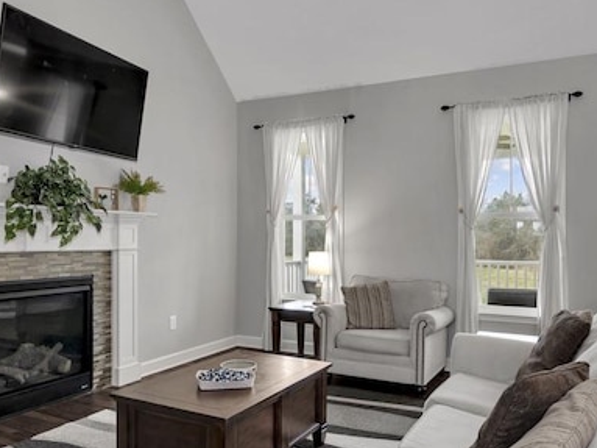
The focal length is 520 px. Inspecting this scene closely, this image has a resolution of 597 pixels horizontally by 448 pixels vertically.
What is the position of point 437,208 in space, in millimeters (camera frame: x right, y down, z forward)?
(1302, -142, 4867)

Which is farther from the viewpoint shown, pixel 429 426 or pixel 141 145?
pixel 141 145

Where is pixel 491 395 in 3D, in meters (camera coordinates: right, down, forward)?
(0.98, 0.87, 2.60)

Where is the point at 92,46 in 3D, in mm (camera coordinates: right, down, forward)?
(-1506, -1299, 3882)

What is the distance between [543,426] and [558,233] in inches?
139

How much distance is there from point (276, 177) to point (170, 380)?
317 cm

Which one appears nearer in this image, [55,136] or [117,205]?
[55,136]

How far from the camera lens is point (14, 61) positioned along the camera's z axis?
3332 millimetres

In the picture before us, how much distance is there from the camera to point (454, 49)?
15.3 feet

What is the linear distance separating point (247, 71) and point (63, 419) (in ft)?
12.1

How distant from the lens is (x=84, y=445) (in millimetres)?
3026

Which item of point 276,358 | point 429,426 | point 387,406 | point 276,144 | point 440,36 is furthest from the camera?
point 276,144

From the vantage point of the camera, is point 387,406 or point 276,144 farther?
point 276,144

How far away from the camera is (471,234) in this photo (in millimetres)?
4676

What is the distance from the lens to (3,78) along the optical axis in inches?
129

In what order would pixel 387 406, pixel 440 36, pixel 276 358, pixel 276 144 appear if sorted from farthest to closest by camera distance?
pixel 276 144
pixel 440 36
pixel 387 406
pixel 276 358

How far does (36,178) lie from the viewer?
3.58 metres

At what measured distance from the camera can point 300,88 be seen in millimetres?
5473

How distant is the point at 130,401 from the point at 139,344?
2203 millimetres

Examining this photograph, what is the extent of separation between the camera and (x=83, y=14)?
4120 millimetres

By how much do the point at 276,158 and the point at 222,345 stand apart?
2.09 m

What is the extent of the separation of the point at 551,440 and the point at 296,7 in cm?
442

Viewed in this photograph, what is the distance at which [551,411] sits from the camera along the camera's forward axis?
135 cm
